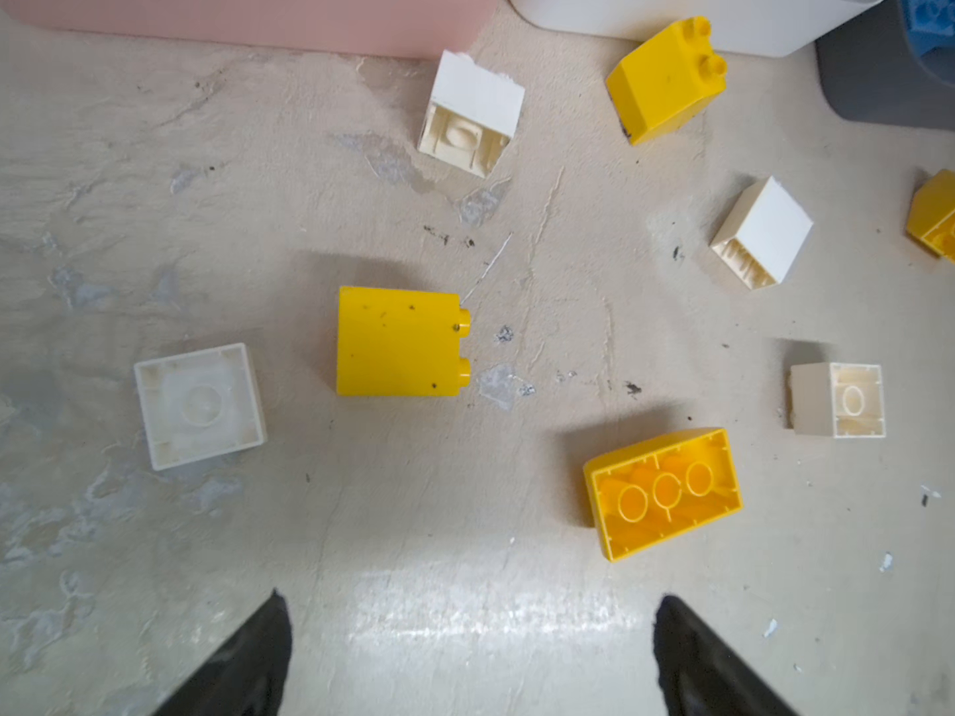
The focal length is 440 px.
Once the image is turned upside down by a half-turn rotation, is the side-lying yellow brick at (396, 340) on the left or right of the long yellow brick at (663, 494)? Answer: right
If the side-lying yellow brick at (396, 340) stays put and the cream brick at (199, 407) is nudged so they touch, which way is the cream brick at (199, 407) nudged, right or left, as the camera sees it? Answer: right
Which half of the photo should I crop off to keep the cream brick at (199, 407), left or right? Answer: right
